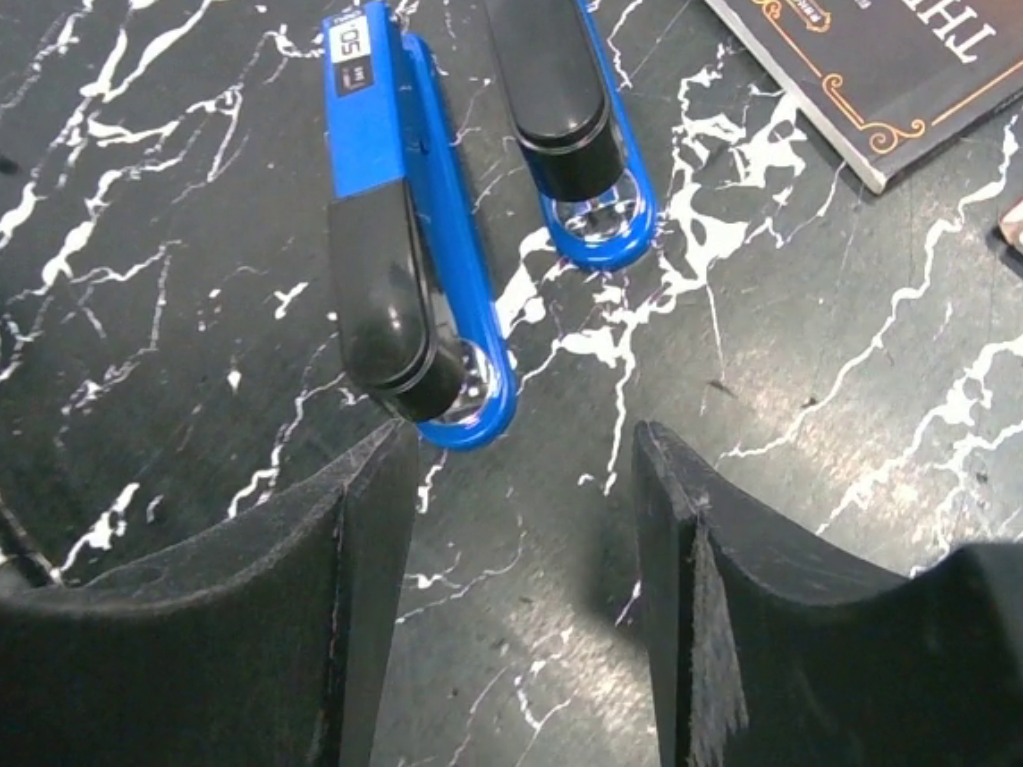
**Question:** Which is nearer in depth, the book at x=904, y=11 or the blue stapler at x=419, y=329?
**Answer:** blue stapler

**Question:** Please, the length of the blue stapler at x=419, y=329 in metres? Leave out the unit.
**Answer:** 0.149

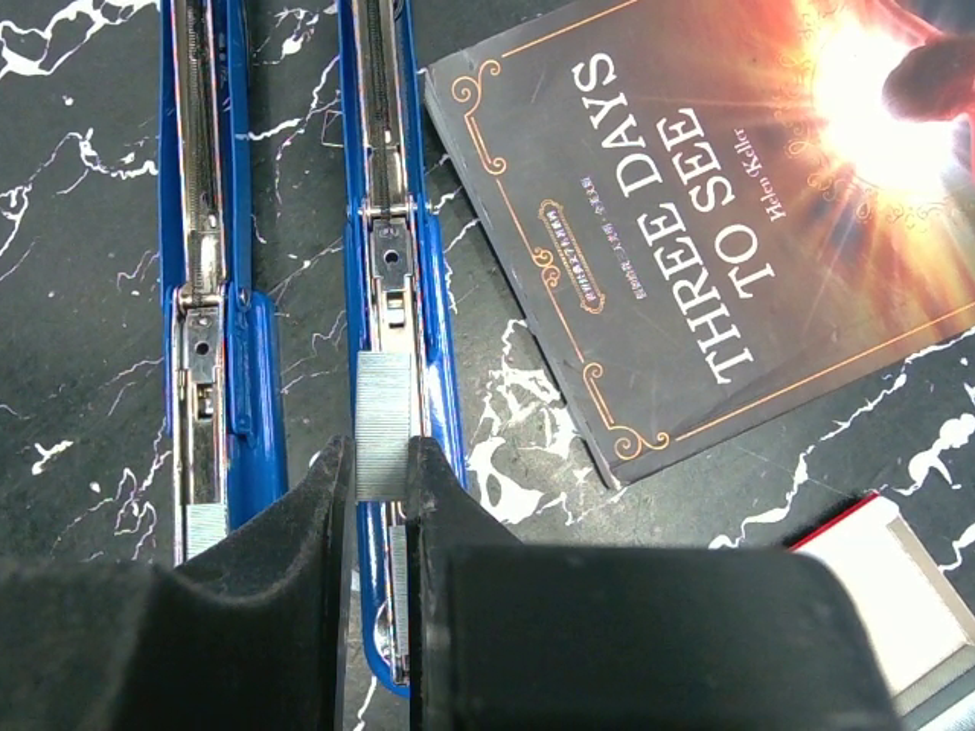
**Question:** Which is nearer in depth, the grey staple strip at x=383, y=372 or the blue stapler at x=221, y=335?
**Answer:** grey staple strip

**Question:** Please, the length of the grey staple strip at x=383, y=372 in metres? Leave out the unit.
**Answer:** 0.033

